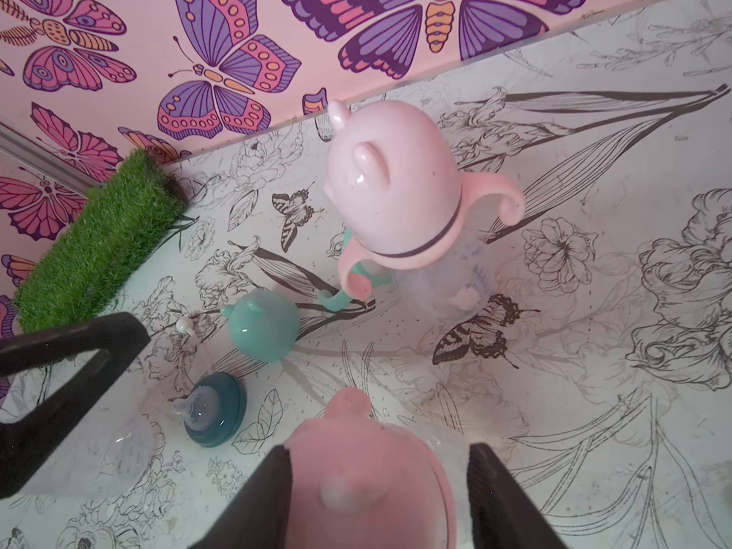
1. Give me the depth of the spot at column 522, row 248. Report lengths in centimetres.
About 28.9 cm.
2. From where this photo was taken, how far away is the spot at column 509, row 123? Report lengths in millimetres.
344 mm, roughly.
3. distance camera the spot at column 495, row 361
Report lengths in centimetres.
I'd estimate 26.4 cm.
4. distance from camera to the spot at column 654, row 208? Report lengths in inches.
10.0 in, roughly.
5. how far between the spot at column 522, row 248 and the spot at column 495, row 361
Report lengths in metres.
Best guess: 0.095 m.
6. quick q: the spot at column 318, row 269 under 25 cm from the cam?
Nope.
